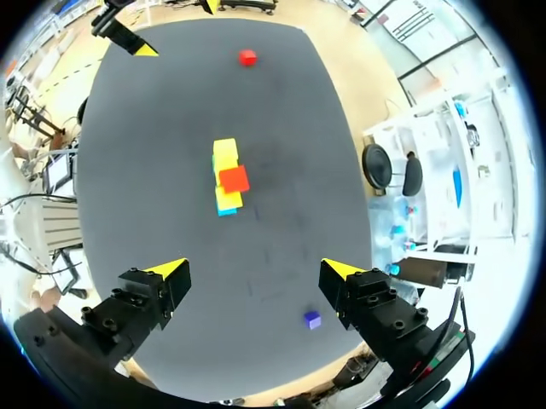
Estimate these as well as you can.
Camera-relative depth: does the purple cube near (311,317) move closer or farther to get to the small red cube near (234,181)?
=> Closer
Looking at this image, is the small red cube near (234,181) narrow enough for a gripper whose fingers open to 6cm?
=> Yes
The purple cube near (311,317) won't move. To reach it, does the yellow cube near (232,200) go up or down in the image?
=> Down
